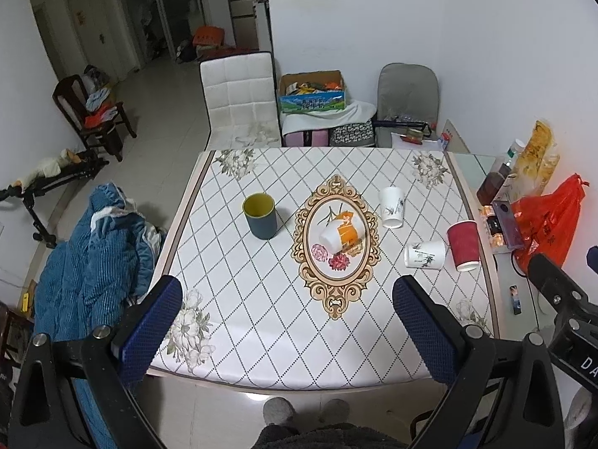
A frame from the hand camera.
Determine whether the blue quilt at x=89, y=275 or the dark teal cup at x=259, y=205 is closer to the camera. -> the dark teal cup
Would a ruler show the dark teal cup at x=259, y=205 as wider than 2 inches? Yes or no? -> yes
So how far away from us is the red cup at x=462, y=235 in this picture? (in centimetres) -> 51.0 centimetres
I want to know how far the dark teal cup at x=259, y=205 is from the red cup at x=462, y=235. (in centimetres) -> 49.8 centimetres
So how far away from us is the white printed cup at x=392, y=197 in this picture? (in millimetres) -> 599 millimetres
